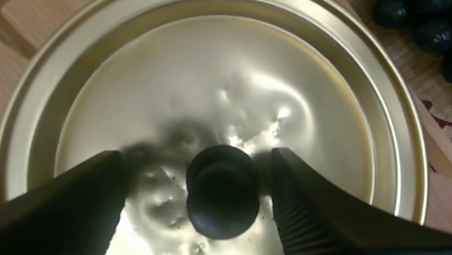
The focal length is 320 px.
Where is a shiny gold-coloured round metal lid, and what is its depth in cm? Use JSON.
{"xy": [189, 60], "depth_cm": 13.0}
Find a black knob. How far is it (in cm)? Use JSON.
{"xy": [222, 178], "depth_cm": 10.7}
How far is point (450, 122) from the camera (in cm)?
20.4
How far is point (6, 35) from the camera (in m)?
0.114
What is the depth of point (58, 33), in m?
0.120
